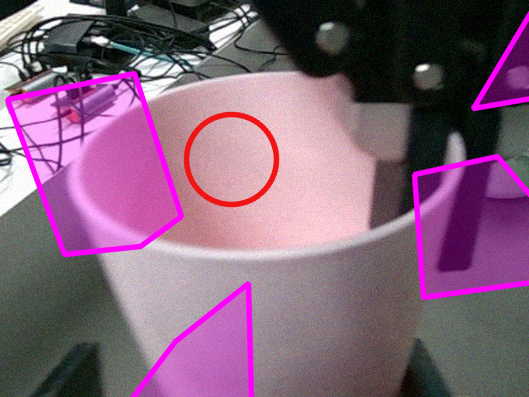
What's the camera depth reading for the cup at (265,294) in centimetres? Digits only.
9.1
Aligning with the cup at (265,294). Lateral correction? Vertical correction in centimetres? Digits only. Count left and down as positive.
-0.8, -4.8
